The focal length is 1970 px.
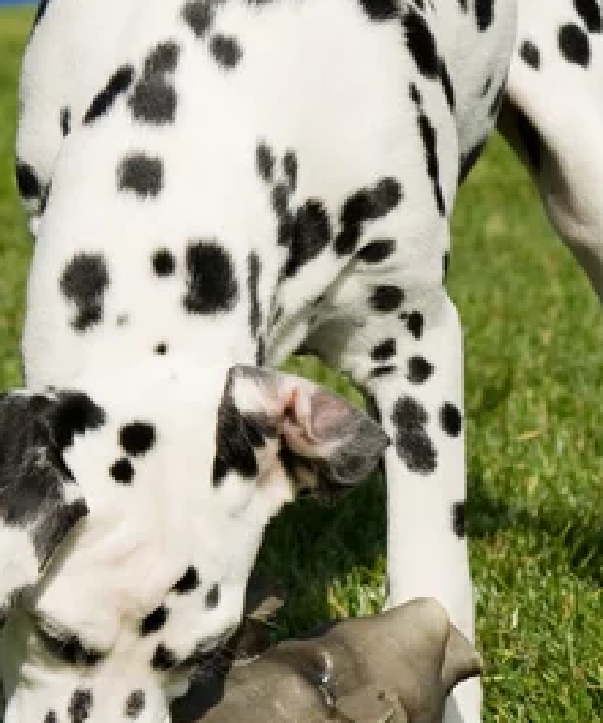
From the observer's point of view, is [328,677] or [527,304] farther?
[527,304]

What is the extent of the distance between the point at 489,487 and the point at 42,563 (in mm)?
2437

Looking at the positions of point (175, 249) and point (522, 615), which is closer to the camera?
point (175, 249)

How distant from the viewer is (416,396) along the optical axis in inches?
149

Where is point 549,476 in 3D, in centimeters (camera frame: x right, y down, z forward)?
(64, 29, 511)

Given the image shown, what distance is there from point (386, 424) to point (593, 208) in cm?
90

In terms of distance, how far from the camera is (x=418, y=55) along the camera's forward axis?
3.68m

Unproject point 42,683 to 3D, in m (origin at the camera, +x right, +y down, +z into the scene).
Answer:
(-0.39, 0.49, 3.02)

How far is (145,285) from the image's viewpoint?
124 inches

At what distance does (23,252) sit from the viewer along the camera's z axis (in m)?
8.67

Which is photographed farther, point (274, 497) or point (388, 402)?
point (388, 402)

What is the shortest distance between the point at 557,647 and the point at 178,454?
4.29ft

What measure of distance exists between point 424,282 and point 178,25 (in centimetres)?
67

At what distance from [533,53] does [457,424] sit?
987 mm

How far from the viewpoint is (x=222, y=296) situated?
10.4ft

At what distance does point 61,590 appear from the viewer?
2.92 metres

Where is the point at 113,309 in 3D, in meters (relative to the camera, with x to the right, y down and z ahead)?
(-0.30, -0.08, 3.12)

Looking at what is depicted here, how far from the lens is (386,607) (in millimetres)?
3824

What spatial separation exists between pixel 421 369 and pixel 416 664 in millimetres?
591

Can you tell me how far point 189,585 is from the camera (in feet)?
9.80

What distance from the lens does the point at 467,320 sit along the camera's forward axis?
6.94 metres

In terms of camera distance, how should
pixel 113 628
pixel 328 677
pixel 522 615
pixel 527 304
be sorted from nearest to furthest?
pixel 113 628
pixel 328 677
pixel 522 615
pixel 527 304

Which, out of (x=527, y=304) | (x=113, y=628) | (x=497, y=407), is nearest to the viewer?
(x=113, y=628)
